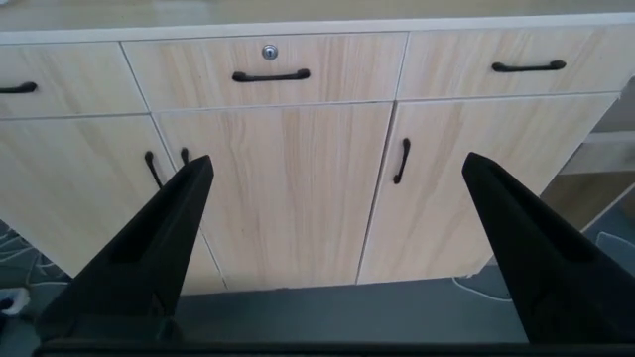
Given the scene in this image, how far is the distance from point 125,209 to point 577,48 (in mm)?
1010

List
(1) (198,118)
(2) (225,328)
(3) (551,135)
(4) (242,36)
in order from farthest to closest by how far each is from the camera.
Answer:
(2) (225,328)
(3) (551,135)
(1) (198,118)
(4) (242,36)

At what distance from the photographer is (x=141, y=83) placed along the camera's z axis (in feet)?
1.77

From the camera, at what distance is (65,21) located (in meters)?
0.49

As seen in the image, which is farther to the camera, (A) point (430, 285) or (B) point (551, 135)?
(A) point (430, 285)

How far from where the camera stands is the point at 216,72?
1.748 feet

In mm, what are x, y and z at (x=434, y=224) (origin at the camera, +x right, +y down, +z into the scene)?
(359, 134, 971)

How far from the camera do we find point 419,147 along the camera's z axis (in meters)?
0.71

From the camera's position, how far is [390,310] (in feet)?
3.85

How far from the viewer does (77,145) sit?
635 mm

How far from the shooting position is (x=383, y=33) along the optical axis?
1.668 ft

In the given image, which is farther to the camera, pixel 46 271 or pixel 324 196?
pixel 46 271

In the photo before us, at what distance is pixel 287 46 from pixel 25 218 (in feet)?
2.66

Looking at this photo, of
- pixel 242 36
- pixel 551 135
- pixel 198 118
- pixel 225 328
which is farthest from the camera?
pixel 225 328

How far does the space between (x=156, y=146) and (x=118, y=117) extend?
0.09 meters

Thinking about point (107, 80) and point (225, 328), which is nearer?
point (107, 80)

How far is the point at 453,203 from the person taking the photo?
0.89 metres

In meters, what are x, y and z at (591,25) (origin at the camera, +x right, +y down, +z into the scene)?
(0.461, -0.258, 0.531)

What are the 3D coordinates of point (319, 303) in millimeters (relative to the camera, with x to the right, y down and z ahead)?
(20, 455, 1187)

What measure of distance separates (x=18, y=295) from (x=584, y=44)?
1.75 metres

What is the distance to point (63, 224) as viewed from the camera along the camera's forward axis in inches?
33.17

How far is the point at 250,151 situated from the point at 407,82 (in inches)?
13.17

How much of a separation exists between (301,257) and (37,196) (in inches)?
27.80
